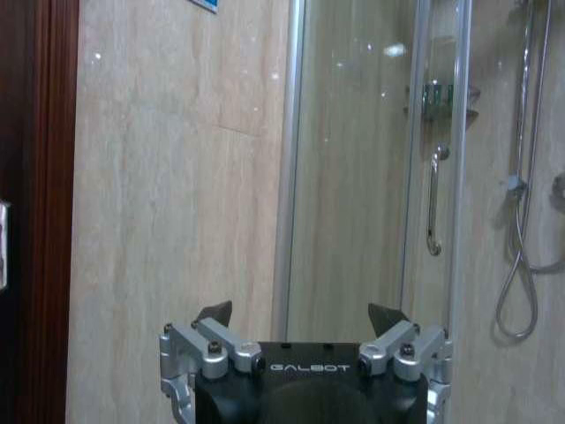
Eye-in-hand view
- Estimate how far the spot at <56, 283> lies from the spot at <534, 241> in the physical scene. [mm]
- 1478 mm
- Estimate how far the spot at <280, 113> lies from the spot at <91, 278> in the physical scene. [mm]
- 559 mm
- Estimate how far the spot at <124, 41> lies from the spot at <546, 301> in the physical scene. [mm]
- 1462 mm
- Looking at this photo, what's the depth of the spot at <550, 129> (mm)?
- 1071 mm
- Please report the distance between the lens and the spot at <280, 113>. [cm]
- 84.3 cm
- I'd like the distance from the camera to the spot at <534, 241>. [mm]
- 1091 mm
